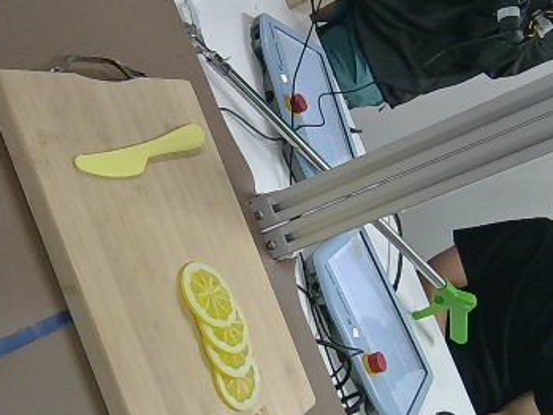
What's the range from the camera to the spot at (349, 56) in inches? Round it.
approximately 66 inches
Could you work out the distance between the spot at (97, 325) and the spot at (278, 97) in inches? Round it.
approximately 26 inches
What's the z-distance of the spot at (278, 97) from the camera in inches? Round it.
approximately 43 inches
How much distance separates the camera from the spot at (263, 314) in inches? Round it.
approximately 26 inches
